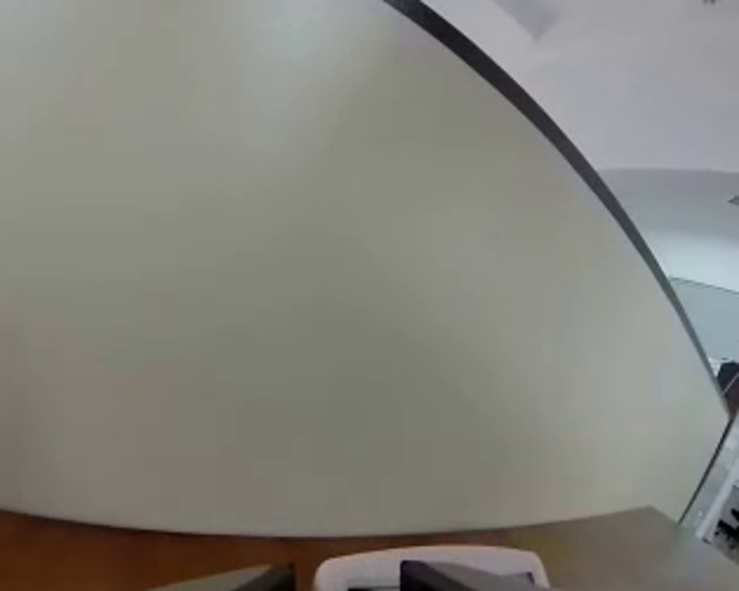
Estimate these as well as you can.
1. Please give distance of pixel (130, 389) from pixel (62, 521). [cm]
7.2
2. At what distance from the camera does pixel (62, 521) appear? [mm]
102
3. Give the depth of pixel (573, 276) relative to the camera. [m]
0.219
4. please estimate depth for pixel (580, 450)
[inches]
10.7
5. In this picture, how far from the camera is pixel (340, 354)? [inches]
6.1
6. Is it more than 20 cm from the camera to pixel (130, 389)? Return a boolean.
False
